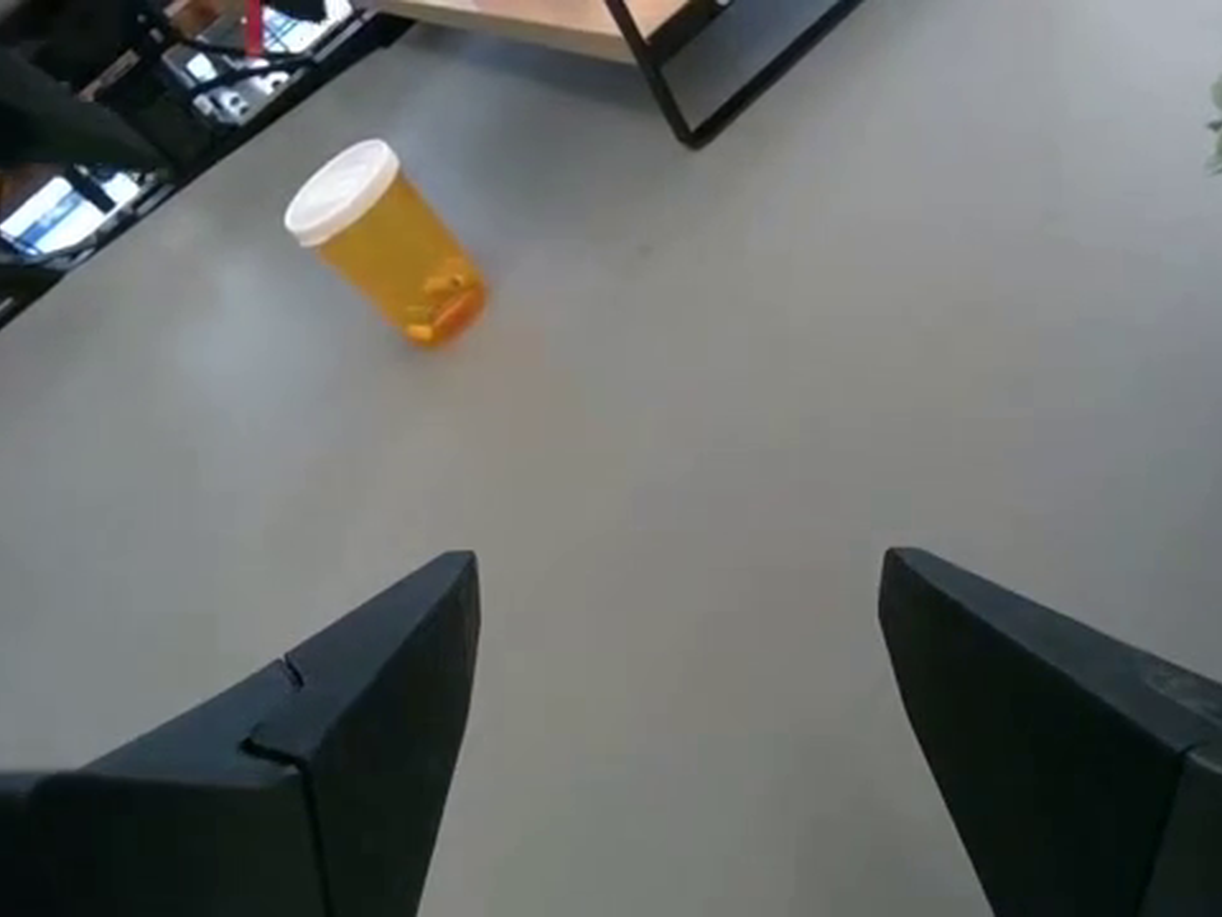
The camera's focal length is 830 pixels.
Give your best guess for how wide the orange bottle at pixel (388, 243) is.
39 millimeters.
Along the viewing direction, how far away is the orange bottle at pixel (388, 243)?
285 millimeters.
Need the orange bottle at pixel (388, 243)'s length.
74 millimeters.
